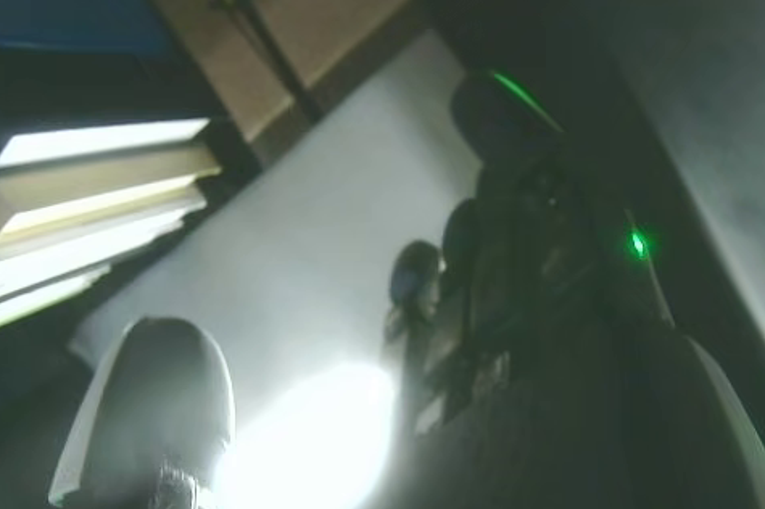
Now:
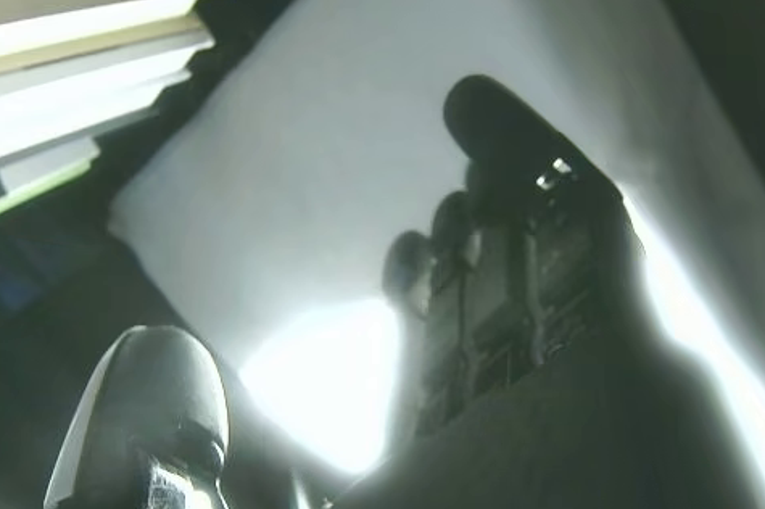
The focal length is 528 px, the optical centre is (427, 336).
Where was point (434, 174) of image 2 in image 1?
[370, 293]
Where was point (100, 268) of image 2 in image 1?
[62, 382]
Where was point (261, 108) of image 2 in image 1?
[230, 246]
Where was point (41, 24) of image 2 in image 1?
[103, 197]
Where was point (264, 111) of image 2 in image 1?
[233, 249]
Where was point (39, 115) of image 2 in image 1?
[78, 254]
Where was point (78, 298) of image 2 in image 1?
[37, 411]
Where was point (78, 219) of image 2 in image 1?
[47, 338]
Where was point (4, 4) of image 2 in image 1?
[83, 184]
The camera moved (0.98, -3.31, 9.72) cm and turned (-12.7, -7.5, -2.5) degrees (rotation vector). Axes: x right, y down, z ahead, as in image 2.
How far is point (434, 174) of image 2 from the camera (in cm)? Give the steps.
Same point in image 1: (370, 293)
Lens distortion: small
Corrected for the turn = (370, 293) rotated by (12.7, 7.5, 2.5) degrees = (443, 170)
Disparity in x = 443 - 434 = 9 px, too small to triangulate
Estimated depth ≈ 37.5 cm
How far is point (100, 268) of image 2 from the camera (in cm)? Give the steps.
Same point in image 1: (62, 382)
Lens distortion: small
Corrected for the turn = (62, 382) rotated by (12.7, 7.5, 2.5) degrees = (155, 252)
Disparity in x = 155 - 100 = 55 px
Pixels from centre = 155 - 427 = -272 px
Depth = (focal length * move right - pixels from centre * move ahead) / disparity = (528 * 0.98 - (-272) * 9.72) / 55 = (517.44 - (-2643.84)) / 55 = 3161.28 / 55 = 57.5 cm
